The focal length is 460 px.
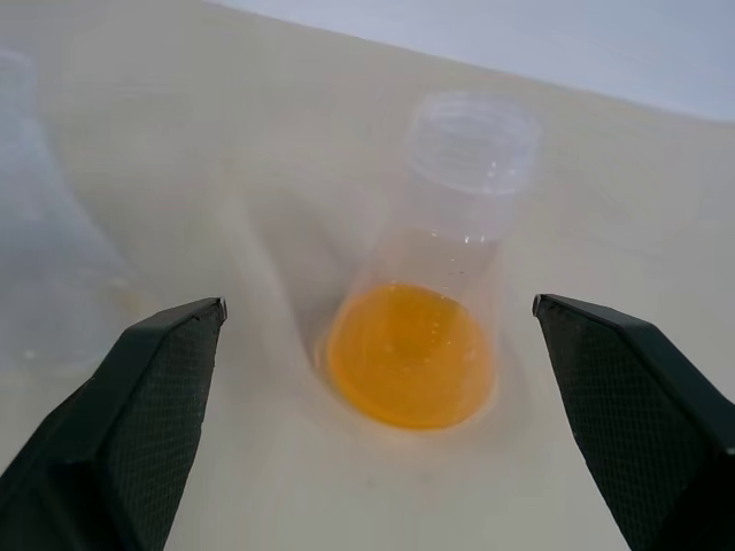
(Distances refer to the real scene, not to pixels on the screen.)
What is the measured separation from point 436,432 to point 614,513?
0.474 ft

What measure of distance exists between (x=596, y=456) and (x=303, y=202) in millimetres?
265

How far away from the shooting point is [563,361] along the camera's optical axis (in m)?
0.090

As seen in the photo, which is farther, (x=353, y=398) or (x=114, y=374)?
(x=353, y=398)

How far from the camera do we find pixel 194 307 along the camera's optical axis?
0.091m

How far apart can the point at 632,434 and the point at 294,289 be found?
0.696ft

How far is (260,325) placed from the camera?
0.248m

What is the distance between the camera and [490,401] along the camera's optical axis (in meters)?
0.217

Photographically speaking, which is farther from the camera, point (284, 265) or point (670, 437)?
point (284, 265)

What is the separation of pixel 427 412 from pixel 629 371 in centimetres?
15.1

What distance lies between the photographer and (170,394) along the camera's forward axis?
72 mm

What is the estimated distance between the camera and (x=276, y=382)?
0.226 metres

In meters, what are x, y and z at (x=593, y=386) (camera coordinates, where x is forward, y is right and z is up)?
(0.078, 0.040, -0.019)

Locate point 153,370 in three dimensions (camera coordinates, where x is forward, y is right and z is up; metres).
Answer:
(0.066, -0.031, -0.014)

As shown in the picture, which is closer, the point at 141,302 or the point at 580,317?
the point at 580,317

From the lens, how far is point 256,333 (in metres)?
0.244

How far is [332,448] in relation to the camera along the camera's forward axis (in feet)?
0.686
